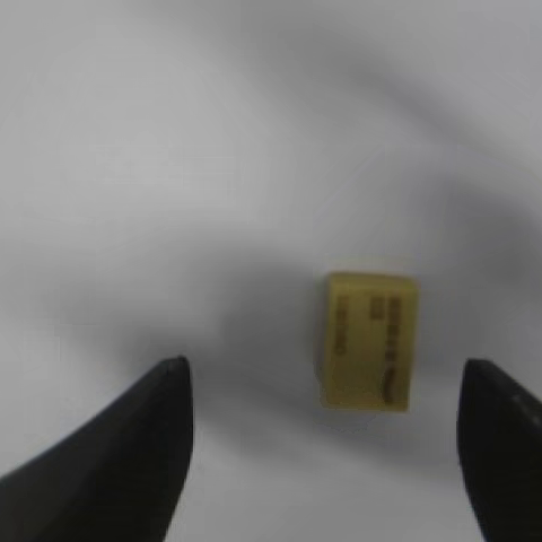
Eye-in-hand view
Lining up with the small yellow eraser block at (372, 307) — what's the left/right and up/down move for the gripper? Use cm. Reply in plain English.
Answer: You'd go 1.1 centimetres right and 1.5 centimetres up.
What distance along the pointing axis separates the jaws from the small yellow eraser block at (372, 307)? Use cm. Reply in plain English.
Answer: It's 2.1 centimetres.
